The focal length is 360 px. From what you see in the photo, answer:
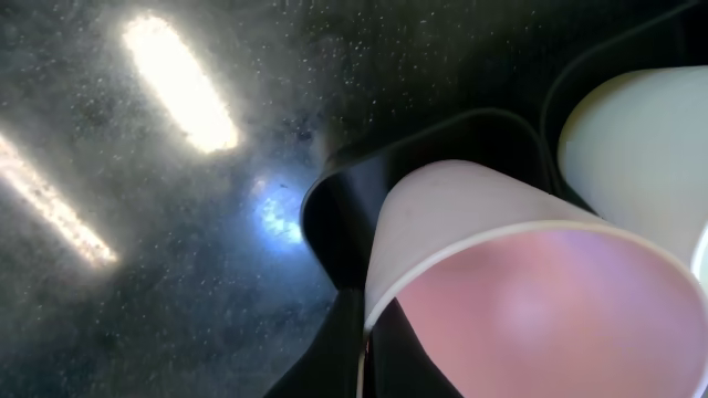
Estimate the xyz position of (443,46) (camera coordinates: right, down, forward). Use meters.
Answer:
(0.041, -0.065, 0.152)

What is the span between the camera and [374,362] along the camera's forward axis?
0.213 feet

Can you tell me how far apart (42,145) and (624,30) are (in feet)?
0.85

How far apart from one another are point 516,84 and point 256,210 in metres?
0.14

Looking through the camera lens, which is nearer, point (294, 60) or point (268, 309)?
point (294, 60)

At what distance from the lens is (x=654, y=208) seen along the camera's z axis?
11.7 cm

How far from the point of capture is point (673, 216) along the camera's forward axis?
0.362 feet

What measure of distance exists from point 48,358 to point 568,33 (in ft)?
1.03

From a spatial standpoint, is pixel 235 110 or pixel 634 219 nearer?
pixel 634 219

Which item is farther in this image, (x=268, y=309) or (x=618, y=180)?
(x=268, y=309)

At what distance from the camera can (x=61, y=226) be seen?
0.17 meters

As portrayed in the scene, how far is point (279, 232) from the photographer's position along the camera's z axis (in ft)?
0.59

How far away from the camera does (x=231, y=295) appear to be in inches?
7.57

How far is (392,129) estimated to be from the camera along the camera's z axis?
16.6cm

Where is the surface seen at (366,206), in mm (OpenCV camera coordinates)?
(10, 3, 178)

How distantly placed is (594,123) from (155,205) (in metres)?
0.20

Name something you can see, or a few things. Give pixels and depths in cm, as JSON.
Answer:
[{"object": "rack", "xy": [332, 210], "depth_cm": 17.8}, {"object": "pink cup", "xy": [520, 287], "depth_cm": 13.9}]

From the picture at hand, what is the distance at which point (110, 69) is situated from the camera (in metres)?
0.15
